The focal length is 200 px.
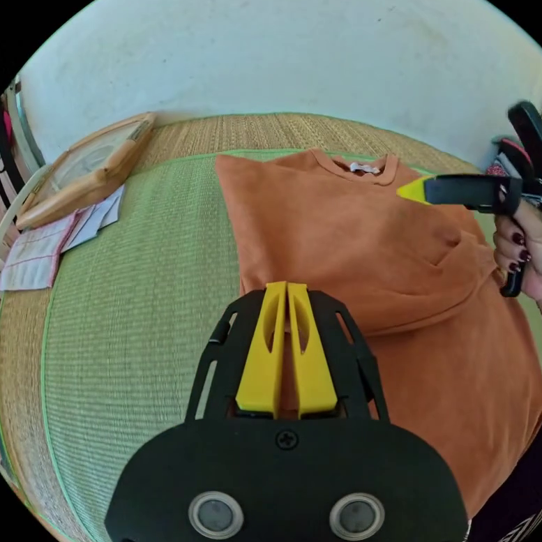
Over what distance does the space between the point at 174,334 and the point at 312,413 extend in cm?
21.0

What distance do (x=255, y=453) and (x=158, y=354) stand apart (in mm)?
216

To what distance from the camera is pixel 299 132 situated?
20.02 inches

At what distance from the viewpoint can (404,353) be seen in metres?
0.200

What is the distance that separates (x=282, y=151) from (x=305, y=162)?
0.299ft

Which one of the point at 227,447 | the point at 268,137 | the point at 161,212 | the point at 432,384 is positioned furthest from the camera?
the point at 268,137

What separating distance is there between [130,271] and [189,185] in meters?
0.201

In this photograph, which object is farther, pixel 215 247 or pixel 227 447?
pixel 215 247

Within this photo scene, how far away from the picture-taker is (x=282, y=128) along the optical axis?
51.8 centimetres

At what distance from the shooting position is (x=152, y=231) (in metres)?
0.297

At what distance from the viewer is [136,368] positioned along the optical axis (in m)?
0.190

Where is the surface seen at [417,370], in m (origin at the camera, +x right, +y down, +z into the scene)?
(0.191, 0.126, 0.188)

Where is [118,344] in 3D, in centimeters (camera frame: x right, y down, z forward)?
(-20.4, 9.0, 20.3)

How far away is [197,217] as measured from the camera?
1.022 feet

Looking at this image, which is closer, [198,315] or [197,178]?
[198,315]

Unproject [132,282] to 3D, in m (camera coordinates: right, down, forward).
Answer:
(-0.204, 0.011, 0.249)

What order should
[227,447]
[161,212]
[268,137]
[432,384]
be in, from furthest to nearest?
[268,137] > [161,212] > [432,384] > [227,447]

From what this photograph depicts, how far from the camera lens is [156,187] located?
0.357 metres

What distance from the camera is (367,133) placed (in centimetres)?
57.6

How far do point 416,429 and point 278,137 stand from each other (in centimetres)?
67.9

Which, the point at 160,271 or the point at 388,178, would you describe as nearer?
the point at 160,271

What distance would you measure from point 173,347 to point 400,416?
0.955 ft

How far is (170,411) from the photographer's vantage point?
0.169 metres
